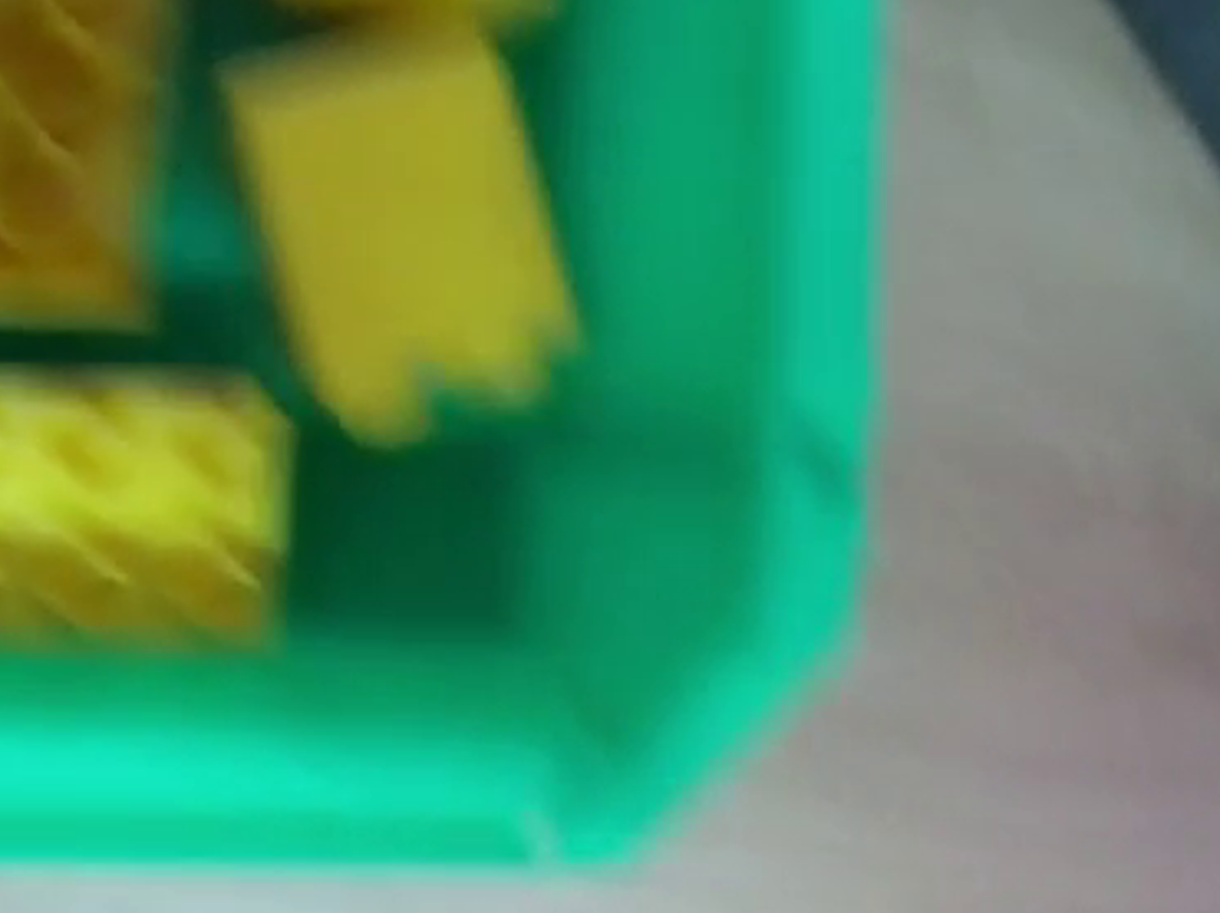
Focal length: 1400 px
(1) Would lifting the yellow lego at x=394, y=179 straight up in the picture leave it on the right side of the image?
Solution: no
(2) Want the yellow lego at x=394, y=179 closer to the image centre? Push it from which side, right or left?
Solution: left
